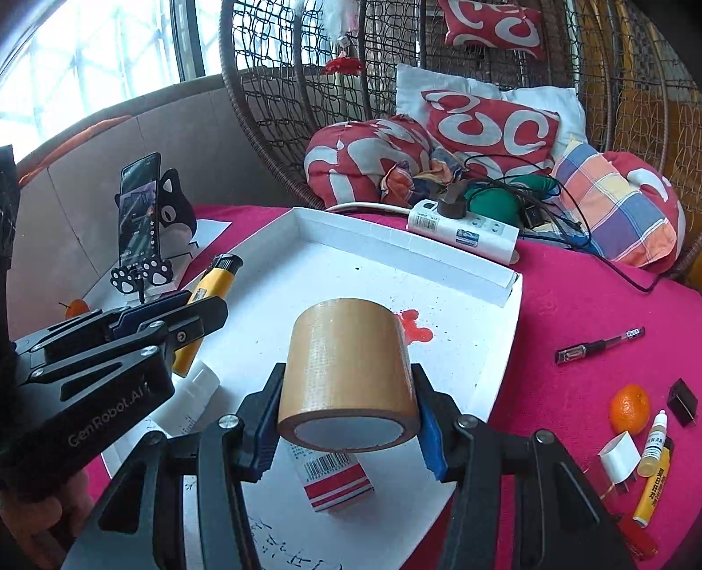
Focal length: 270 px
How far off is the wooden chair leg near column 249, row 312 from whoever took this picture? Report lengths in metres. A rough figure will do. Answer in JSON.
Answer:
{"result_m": null}
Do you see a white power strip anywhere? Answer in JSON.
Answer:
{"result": true}
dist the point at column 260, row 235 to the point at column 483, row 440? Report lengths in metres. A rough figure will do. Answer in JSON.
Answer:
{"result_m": 0.27}
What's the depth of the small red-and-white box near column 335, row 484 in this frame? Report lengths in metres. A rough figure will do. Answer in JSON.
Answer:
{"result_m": 0.11}
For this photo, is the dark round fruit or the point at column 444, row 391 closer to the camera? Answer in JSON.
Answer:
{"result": null}
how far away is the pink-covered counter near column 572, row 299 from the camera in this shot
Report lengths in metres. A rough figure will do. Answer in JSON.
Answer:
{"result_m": 0.21}
